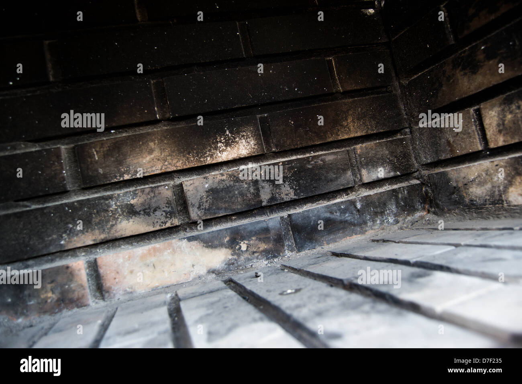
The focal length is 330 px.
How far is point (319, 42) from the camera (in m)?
0.410
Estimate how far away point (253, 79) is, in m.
0.394
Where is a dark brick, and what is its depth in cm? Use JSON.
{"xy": [146, 48], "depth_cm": 37.6}
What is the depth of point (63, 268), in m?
0.344
